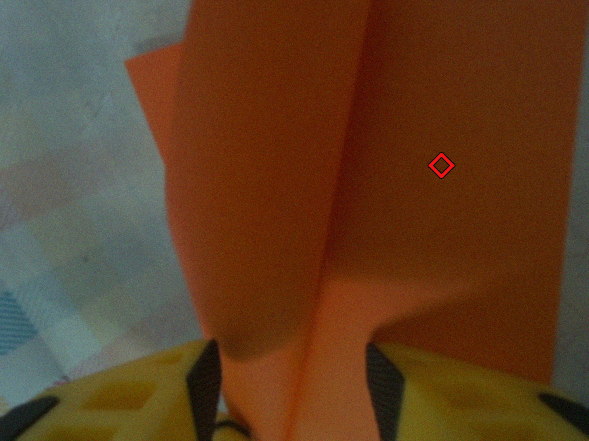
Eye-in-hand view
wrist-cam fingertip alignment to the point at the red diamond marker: Right 2 centimetres and up 5 centimetres.
